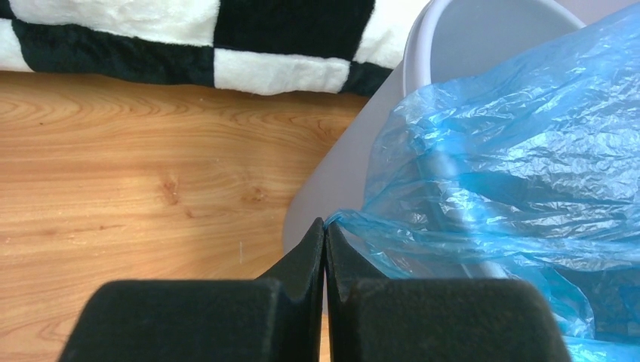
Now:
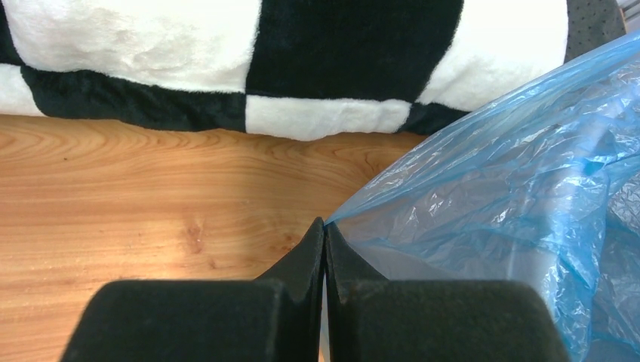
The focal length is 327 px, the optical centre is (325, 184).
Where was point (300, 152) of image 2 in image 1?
[261, 119]
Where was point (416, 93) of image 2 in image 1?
[352, 51]
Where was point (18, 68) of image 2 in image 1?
[9, 21]
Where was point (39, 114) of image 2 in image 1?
[25, 68]
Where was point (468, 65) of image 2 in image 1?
[389, 27]
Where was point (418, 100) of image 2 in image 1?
[355, 59]
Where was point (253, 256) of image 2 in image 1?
[227, 206]
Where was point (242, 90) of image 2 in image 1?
[210, 43]
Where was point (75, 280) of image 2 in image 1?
[56, 230]
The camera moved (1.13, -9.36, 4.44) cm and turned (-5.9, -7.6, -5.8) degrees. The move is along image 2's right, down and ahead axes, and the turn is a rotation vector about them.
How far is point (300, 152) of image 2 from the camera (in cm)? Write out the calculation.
Match in image 1: (261, 119)
Lens distortion: small
Without the rotation = (261, 119) rotated by (5.9, 7.6, 5.8) degrees = (313, 80)
Shift in y = 80 - 152 = -72 px
Pixels from centre = 80 - 184 = -104 px
Depth = (focal length * move down - pixels from centre * move ahead) / shift = (327 * (-9.36) - (-104) * 4.44) / (-72) = (-3060.72 - (-461.76)) / (-72) = -2598.96 / (-72) = 36.1 cm
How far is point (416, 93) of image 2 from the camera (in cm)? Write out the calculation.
Match in image 1: (352, 51)
Lens distortion: small
Without the rotation = (352, 51) rotated by (5.9, 7.6, 5.8) degrees = (415, 12)
Shift in y = 12 - 93 = -81 px
Pixels from centre = 12 - 184 = -172 px
Depth = (focal length * move down - pixels from centre * move ahead) / shift = (327 * (-9.36) - (-172) * 4.44) / (-81) = (-3060.72 - (-763.68)) / (-81) = -2297.04 / (-81) = 28.4 cm
